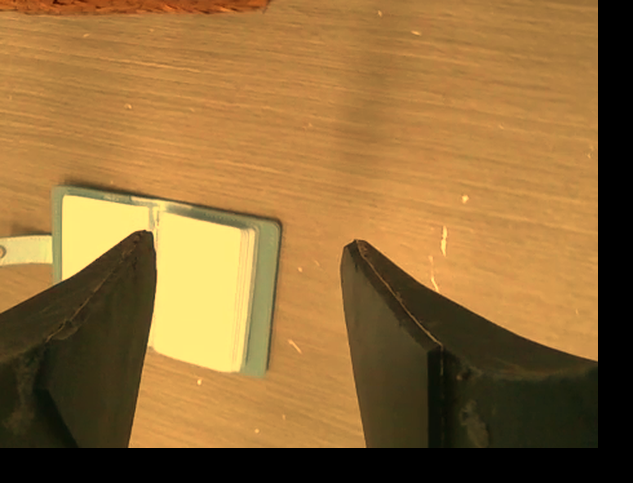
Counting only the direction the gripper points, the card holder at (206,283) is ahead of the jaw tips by 9.0 cm.
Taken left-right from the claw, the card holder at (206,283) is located 3.0 cm to the left.
